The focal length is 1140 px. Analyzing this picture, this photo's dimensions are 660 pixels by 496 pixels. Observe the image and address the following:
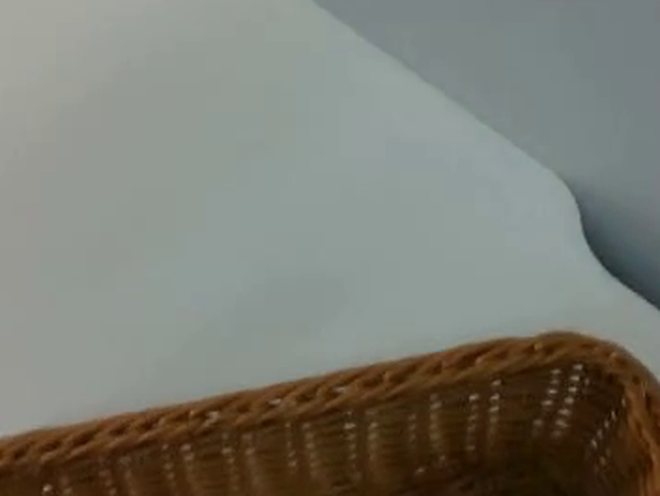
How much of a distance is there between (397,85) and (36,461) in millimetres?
281

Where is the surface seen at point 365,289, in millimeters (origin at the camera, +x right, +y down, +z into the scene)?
(17, 19, 529)

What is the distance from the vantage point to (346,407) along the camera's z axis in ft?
1.408

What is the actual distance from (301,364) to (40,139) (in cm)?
18.5

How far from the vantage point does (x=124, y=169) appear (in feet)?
1.871

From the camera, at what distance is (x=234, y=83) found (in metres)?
0.599

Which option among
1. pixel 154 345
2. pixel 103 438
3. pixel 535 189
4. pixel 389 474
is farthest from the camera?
pixel 535 189

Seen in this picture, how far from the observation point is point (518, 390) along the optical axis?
0.443 meters

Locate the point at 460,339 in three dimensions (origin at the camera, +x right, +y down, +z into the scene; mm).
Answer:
(59, 41, 512)

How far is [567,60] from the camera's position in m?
0.507

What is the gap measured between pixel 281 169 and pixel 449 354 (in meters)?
0.170

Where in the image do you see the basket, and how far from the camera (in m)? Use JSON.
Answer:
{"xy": [320, 393], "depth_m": 0.429}

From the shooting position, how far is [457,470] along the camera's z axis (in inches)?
18.23

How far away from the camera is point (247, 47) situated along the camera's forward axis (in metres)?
0.613

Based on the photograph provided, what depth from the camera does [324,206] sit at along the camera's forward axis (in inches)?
21.85

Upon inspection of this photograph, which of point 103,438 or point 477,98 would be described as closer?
point 103,438

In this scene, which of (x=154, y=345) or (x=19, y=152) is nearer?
(x=154, y=345)

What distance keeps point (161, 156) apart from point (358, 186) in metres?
0.099
